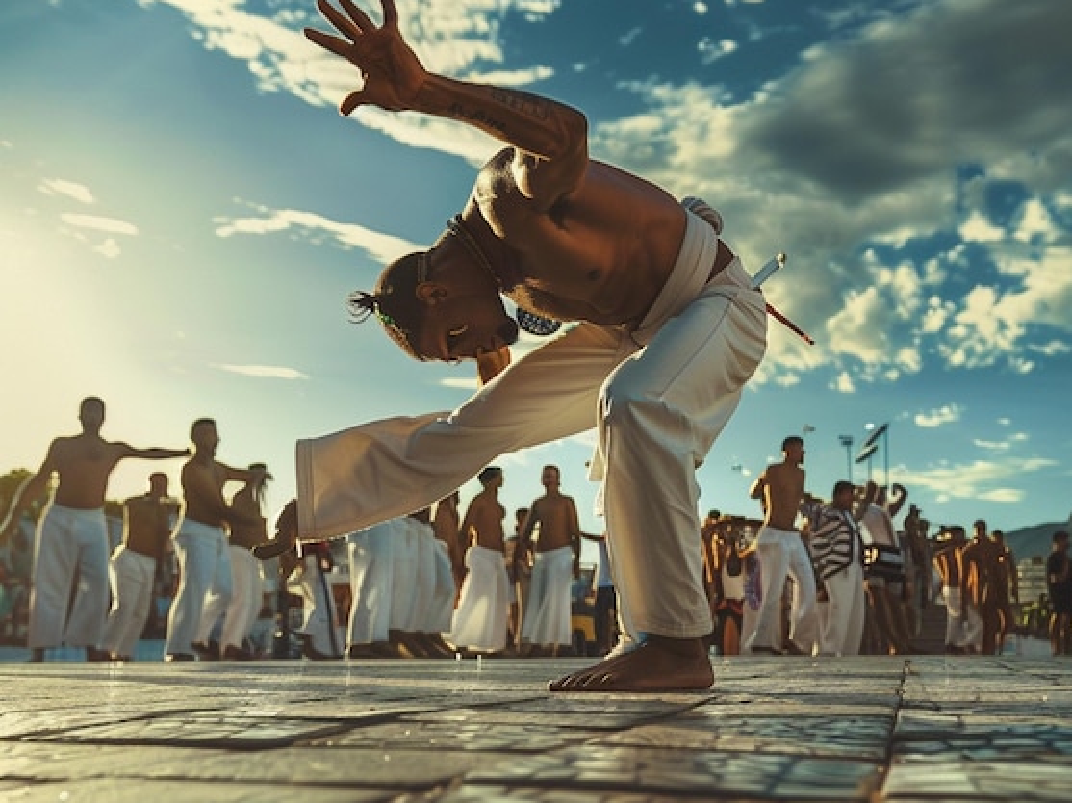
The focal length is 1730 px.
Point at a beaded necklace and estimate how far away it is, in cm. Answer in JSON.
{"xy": [503, 285], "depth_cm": 275.6}
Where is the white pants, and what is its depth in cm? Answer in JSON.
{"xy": [570, 397], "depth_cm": 293.0}
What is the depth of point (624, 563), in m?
2.623
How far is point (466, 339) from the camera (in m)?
2.810
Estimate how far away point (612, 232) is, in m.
2.638
